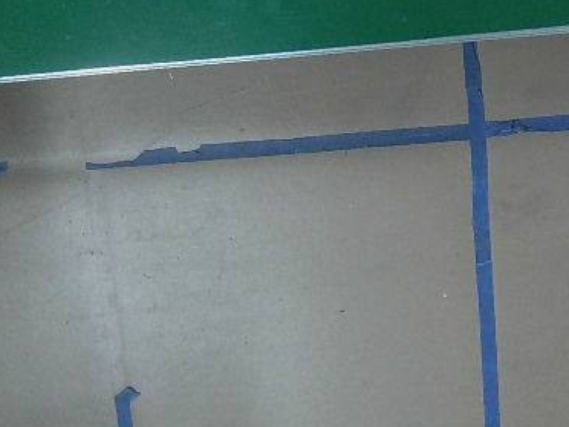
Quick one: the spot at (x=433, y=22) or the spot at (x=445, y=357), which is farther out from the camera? The spot at (x=445, y=357).
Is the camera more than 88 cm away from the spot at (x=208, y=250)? No.
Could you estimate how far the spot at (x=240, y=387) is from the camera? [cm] 48.2 cm.
